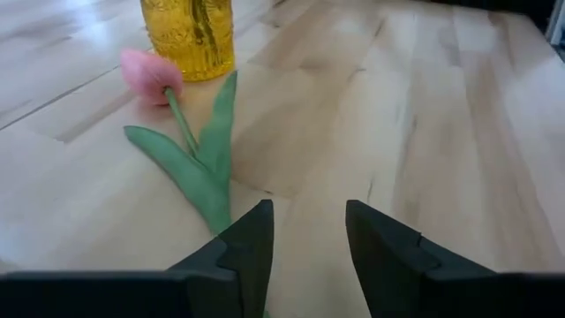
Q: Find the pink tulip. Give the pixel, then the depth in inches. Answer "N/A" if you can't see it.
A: (151, 75), 6.9 in
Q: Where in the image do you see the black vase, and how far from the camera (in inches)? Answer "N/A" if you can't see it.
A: N/A
